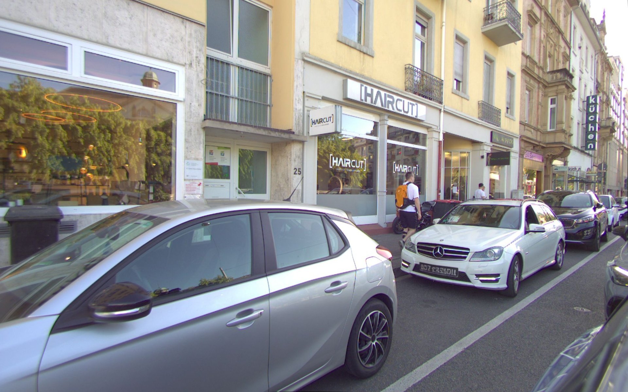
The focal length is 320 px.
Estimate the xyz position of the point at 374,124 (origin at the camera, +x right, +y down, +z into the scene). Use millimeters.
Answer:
(2001, -2040, 10113)

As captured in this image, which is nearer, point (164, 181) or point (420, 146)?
point (164, 181)

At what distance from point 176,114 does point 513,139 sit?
1735 centimetres

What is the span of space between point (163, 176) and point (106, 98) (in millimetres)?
1854

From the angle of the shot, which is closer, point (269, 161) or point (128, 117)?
point (269, 161)

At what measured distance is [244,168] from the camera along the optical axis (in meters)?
9.42

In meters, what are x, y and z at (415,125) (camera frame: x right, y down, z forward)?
(3.74, -2.29, 11.52)

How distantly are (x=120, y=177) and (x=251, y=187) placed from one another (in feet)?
15.4

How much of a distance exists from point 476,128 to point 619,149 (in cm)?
4836

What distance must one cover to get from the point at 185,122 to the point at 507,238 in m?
5.76

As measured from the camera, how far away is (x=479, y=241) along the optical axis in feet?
16.0

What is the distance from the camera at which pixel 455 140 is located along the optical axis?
15.3 m

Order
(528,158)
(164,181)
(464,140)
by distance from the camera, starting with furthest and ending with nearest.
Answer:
(528,158) → (464,140) → (164,181)

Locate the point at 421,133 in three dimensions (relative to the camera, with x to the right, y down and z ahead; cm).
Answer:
(405, -207, 1184)

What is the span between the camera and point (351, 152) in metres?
16.1

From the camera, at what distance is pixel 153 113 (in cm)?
781

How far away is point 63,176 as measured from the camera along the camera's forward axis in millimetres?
4883

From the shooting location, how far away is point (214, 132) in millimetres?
7114

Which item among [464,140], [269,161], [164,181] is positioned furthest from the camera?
[464,140]

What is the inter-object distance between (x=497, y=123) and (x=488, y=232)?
1264 cm

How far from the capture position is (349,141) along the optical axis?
16.0m

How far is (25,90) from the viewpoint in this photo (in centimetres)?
755

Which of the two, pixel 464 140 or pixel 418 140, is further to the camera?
pixel 464 140
